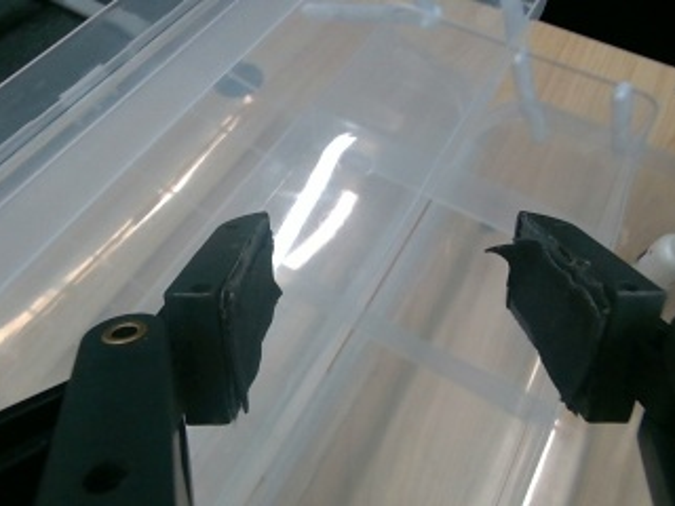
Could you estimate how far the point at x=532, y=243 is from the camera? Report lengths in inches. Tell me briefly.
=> The point at x=532, y=243 appears at a camera distance of 3.7 in.
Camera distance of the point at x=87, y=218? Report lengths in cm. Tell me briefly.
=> Looking through the camera, the point at x=87, y=218 is about 38.3 cm away.
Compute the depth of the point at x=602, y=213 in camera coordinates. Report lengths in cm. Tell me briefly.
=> The distance between the lens and the point at x=602, y=213 is 37.1 cm.
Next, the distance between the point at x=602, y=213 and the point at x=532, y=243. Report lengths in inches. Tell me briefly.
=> The 3D distance between the point at x=602, y=213 and the point at x=532, y=243 comes to 13.1 in.
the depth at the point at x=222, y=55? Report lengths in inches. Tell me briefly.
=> The distance between the lens and the point at x=222, y=55 is 18.7 in.
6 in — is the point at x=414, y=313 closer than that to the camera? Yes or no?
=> no
